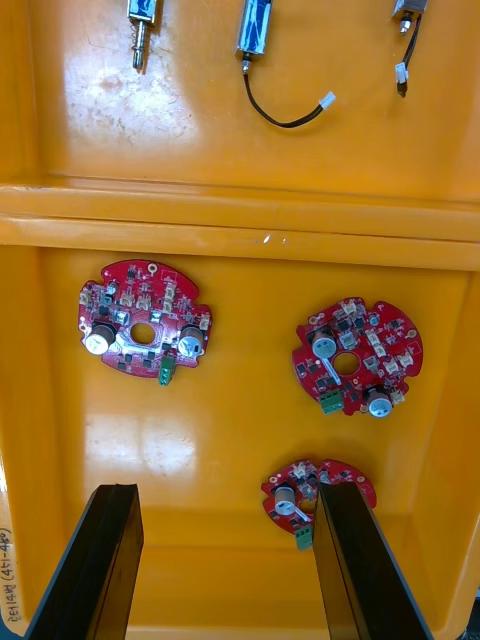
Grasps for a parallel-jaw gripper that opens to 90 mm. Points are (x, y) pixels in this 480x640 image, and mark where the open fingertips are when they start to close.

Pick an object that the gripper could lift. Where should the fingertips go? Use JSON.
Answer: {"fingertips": [[279, 147], [286, 100]]}

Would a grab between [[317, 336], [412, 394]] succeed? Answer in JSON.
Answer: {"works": false, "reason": "finger_hits_object"}

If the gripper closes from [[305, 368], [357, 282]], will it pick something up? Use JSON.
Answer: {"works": true}

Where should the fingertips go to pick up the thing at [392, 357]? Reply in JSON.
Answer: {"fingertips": [[295, 344], [419, 322]]}

